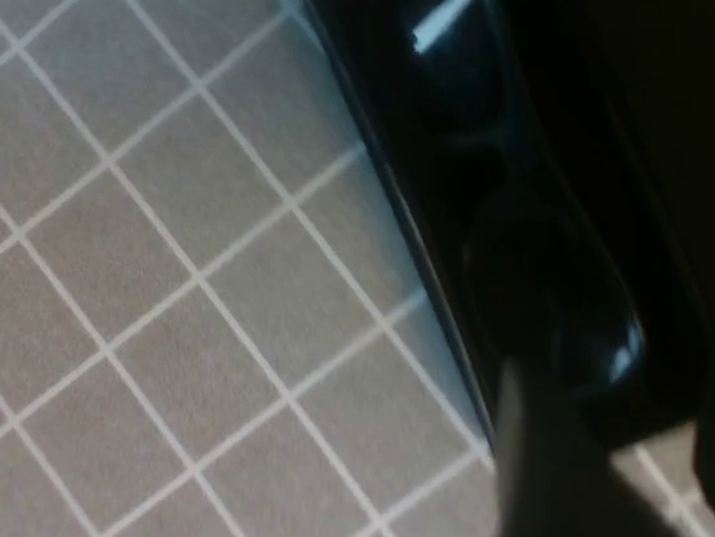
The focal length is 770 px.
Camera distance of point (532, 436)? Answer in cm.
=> 9 cm
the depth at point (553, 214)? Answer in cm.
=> 22 cm
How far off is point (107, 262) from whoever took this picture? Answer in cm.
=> 26 cm
